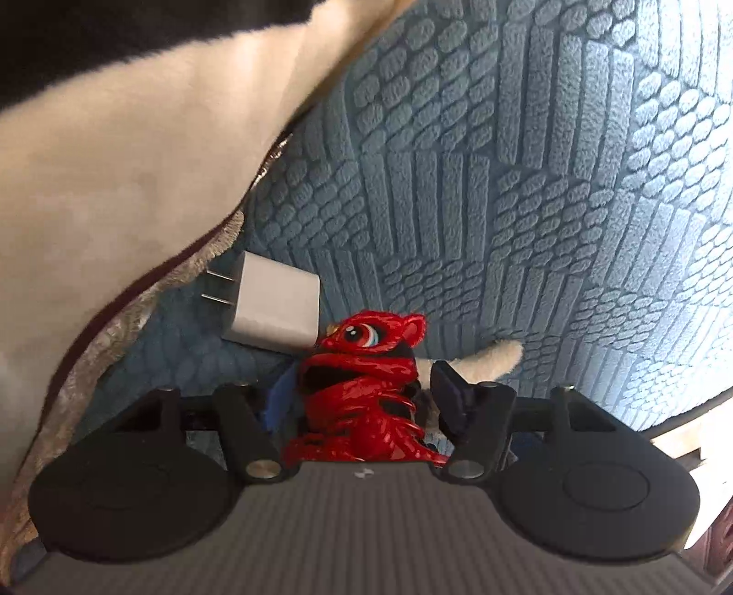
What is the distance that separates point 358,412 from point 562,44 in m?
0.16

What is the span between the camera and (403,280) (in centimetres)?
19.7

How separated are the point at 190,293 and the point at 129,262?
8.5 centimetres

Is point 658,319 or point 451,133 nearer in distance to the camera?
point 451,133

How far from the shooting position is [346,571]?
0.127 feet

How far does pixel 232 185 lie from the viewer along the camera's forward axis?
10.4 cm

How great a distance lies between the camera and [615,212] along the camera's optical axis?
0.13 metres

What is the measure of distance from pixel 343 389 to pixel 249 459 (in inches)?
2.64

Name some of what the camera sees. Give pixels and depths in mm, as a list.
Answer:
- blue textured blanket (504, 183): 138 mm
- cream plush blanket (115, 160): 44 mm
- white wall charger (275, 311): 159 mm

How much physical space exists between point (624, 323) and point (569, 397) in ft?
0.44

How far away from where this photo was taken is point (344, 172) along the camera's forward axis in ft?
0.47

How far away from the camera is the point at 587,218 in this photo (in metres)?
0.14

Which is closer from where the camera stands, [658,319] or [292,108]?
[292,108]

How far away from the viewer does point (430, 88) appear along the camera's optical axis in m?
0.11

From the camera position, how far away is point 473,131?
0.12 meters

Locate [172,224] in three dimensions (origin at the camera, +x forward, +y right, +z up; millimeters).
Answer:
(82, -53, 19)

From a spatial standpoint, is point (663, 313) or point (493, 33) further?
point (663, 313)

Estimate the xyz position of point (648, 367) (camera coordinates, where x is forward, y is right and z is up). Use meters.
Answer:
(0.188, 0.205, -0.053)
